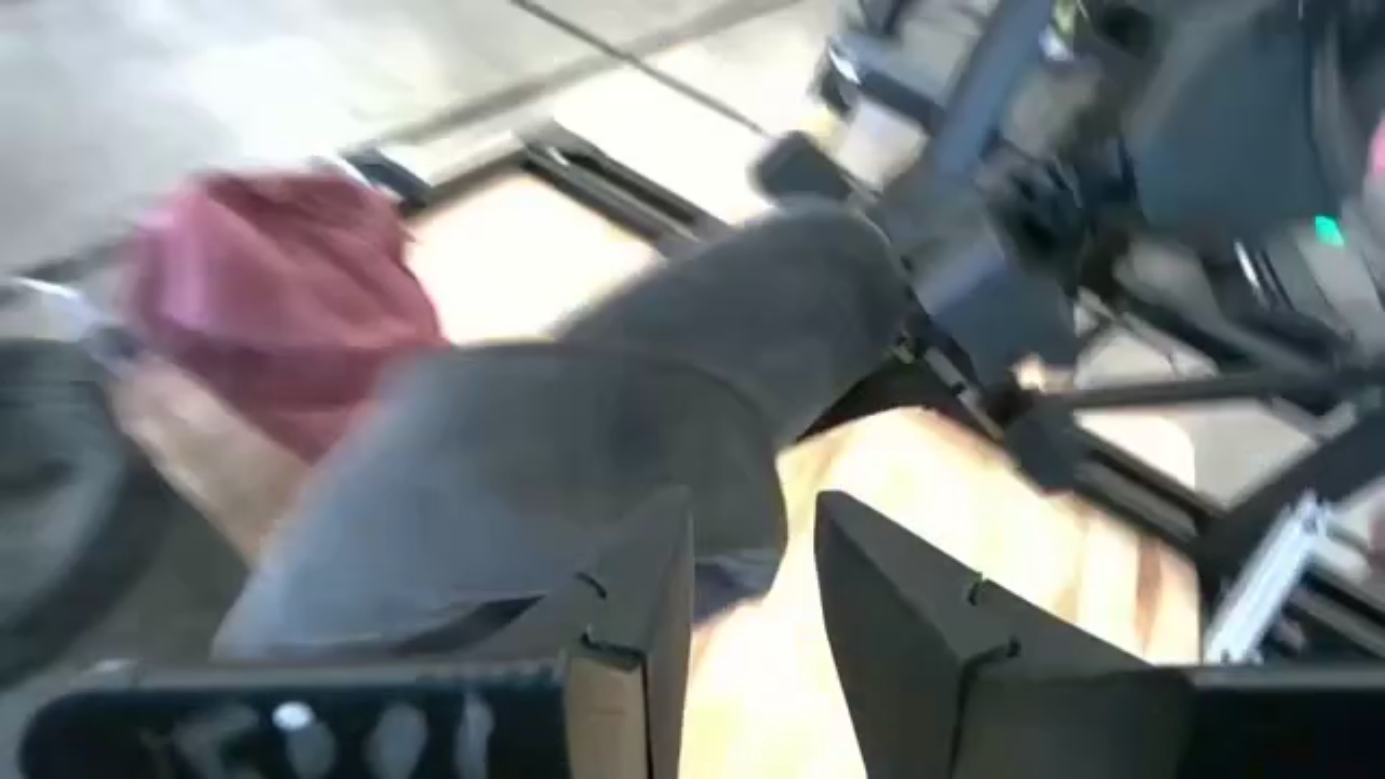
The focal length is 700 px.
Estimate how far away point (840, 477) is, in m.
0.56
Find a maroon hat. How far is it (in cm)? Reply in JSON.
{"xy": [282, 304], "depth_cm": 36.4}
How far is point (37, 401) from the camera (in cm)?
28.9
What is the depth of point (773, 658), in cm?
44.3
